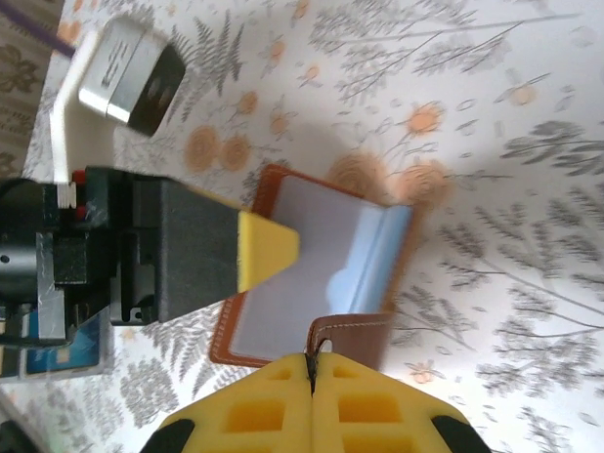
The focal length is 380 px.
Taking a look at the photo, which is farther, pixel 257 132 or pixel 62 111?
pixel 257 132

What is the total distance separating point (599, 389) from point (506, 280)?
0.054 m

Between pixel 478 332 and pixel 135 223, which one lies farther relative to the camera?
pixel 478 332

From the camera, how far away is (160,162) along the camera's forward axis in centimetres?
34.3

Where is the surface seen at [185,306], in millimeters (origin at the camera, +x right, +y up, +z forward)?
(-49, -33, 160)

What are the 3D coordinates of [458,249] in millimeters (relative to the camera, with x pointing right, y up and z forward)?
(79, -12, 191)

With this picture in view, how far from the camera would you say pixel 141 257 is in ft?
0.525

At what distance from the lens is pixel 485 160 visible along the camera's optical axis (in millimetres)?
190

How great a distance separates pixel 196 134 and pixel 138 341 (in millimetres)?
183

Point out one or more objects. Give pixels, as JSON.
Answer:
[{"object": "strap", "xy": [350, 336]}]

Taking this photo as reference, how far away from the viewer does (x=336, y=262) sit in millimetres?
201

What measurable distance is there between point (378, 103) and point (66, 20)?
1.632 feet

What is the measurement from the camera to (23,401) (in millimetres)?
428

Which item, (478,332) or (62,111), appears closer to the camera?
(62,111)

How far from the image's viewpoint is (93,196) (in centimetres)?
14.5

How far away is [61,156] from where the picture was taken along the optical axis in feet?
0.519

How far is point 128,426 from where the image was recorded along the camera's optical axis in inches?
12.57

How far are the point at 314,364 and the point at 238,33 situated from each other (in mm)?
297
